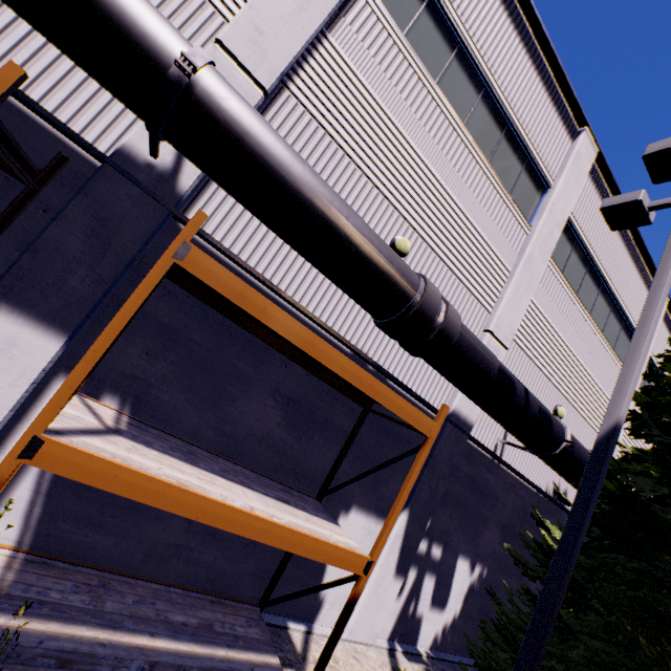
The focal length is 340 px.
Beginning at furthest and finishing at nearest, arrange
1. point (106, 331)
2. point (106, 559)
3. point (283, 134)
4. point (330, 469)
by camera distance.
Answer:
point (330, 469) → point (283, 134) → point (106, 559) → point (106, 331)

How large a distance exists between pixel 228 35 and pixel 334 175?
2.57m

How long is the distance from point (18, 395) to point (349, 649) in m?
7.42

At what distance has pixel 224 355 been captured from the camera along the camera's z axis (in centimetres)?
557

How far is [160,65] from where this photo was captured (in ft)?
11.6

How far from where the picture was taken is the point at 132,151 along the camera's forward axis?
15.1ft

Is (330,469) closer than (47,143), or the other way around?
(47,143)

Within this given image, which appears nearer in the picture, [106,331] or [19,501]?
[106,331]

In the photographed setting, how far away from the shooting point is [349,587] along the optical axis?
7.12m

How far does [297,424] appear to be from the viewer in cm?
630

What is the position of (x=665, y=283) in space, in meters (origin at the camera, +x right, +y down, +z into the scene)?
(5.13, -0.81, 5.22)

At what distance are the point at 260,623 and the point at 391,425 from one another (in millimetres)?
4189

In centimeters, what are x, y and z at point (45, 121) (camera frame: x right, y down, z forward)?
(-368, -272, 426)

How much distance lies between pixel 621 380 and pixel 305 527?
198 inches

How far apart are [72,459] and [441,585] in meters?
9.14

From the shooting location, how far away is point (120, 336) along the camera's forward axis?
4.73 m

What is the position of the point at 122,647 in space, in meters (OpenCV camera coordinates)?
(-2.49, 3.64, 3.91)

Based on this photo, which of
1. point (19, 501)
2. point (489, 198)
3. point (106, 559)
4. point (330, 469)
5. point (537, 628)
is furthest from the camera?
point (489, 198)

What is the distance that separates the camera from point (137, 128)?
4617 millimetres

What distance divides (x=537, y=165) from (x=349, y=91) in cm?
619

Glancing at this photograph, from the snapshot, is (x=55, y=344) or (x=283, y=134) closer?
(x=55, y=344)

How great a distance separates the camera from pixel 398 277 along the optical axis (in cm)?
524

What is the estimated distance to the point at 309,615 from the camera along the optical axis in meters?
6.68
